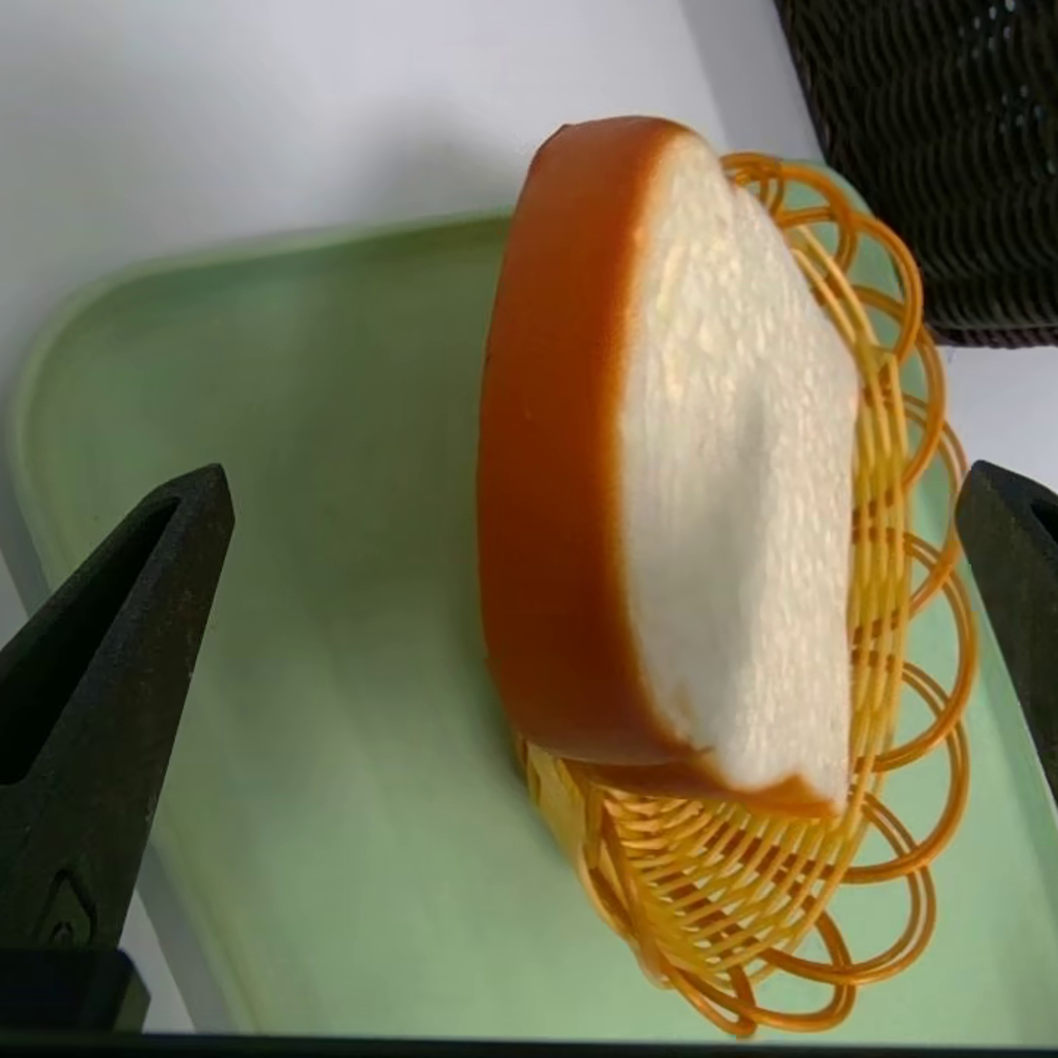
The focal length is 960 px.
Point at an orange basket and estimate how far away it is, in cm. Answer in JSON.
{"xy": [713, 876], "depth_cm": 21.2}
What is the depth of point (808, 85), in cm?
31.0
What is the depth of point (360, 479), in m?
0.20
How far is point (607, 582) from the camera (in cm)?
11.6
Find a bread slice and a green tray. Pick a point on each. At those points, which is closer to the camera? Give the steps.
Bread slice: pixel (667, 379), depth: about 13.2 cm
Green tray: pixel (387, 913), depth: about 19.1 cm
Depths: 13.2 < 19.1
Closer to the camera: bread slice
